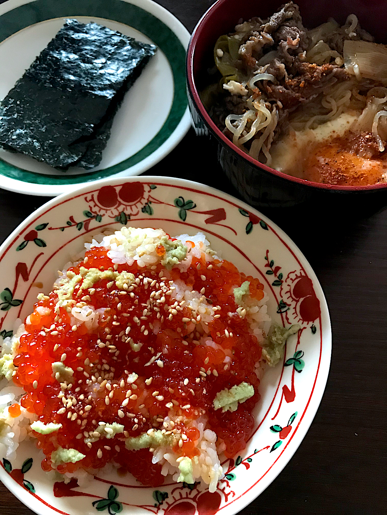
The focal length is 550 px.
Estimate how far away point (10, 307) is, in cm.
31.1
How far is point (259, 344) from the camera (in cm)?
31.3
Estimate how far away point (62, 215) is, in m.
0.326
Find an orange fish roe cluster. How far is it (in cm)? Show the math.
Pixel: (137, 363)
Opposite edges: (9, 408), (263, 295)
Size in the image = √((263 − 9)² + (408 − 295)²) = 278 px
Actual size ≈ 15.0 cm
Distance from the camera = focal length × actual size ÷ size in the image = 550 × 15.0 ÷ 278 = 29.7 cm
